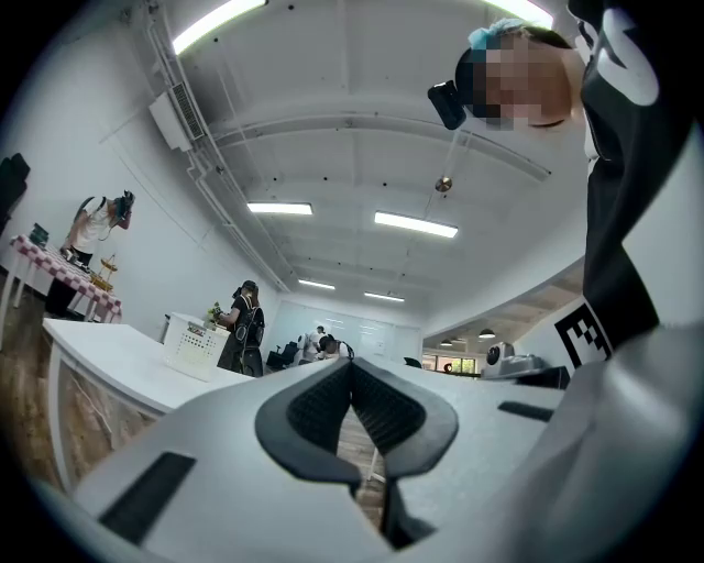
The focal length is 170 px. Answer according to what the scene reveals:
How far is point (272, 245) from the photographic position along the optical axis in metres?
4.905

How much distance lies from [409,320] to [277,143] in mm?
6145

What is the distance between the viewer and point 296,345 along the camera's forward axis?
517.1 centimetres

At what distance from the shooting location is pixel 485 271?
303.1 centimetres

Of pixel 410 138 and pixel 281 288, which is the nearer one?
pixel 410 138

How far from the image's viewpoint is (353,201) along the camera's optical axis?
122.70 inches

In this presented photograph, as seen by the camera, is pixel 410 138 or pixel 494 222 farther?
pixel 494 222

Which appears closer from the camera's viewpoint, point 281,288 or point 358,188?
point 358,188

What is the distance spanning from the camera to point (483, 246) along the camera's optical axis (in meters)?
3.230

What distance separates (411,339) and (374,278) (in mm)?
2504

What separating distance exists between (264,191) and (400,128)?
9.844ft

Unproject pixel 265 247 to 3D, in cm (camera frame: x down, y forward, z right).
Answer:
(-92.1, 473.4, -263.1)

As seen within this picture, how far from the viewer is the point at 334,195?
3048 mm

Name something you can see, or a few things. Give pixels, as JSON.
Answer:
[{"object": "basket", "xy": [195, 344]}]

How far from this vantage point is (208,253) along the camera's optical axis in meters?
2.976

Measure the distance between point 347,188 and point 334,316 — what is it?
14.201ft

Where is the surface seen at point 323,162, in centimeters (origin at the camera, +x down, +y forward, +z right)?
(-194.8, 244.1, -45.9)

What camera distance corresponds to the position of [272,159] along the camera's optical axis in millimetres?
2479
